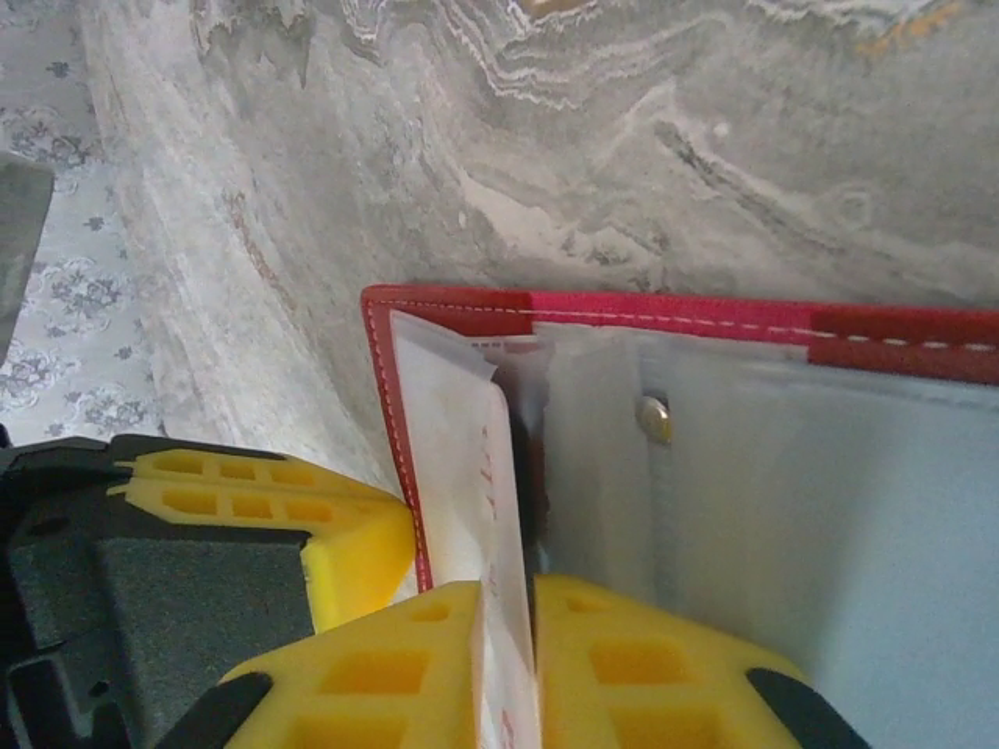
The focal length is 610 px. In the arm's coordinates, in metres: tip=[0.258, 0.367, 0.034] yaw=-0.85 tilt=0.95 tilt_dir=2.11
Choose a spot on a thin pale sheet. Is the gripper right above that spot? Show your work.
Thin pale sheet: at (461, 468)
Going straight down, the gripper lands at: (520, 600)
Offset right in the image ~ -0.021 m
Offset up in the image ~ 0.014 m
Image right, in the arm's axes = (cos(yaw), sin(yaw)) = (cos(-0.85), sin(-0.85)) = (0.660, -0.751)
Image up, in the arm's axes = (-sin(yaw), cos(yaw)) = (0.751, 0.660)
Move = offset right * image right + offset up * image up = -0.021 * (0.660, -0.751) + 0.014 * (0.751, 0.660) = (-0.003, 0.025) m
Target = tip + move = (0.258, 0.367) + (-0.003, 0.025) = (0.255, 0.392) m
Length of the move = sqrt((-0.003)**2 + 0.025**2) = 0.025 m
Lined up (within 0.02 m)? 0.025 >= 0.02, so no
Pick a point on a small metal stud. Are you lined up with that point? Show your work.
Small metal stud: at (653, 415)
Going straight down, the gripper lands at: (520, 600)
Offset right in the image ~ 0.015 m
Offset up in the image ~ 0.032 m
Image right, in the arm's axes = (cos(yaw), sin(yaw)) = (cos(-0.85), sin(-0.85)) = (0.660, -0.751)
Image up, in the arm's axes = (-sin(yaw), cos(yaw)) = (0.751, 0.660)
Move = offset right * image right + offset up * image up = 0.015 * (0.660, -0.751) + 0.032 * (0.751, 0.660) = (0.034, 0.010) m
Target = tip + move = (0.258, 0.367) + (0.034, 0.010) = (0.292, 0.377) m
Length of the move = sqrt(0.034**2 + 0.010**2) = 0.035 m
Lined up (within 0.02 m)? 0.035 >= 0.02, so no
